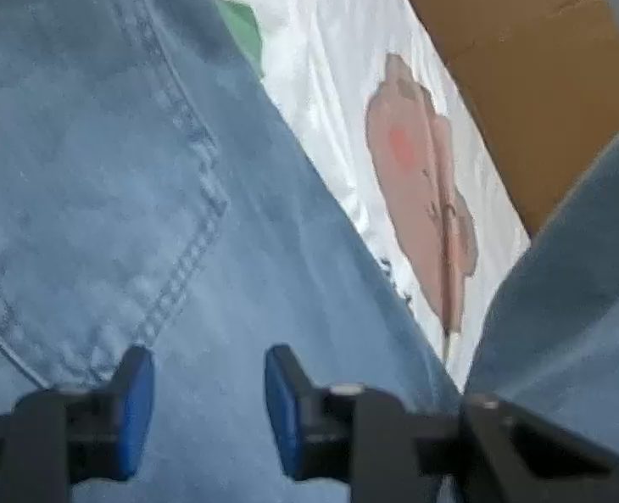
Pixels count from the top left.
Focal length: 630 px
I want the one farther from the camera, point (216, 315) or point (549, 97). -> point (549, 97)
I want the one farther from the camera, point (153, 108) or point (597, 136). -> point (597, 136)
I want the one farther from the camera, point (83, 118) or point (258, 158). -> point (258, 158)
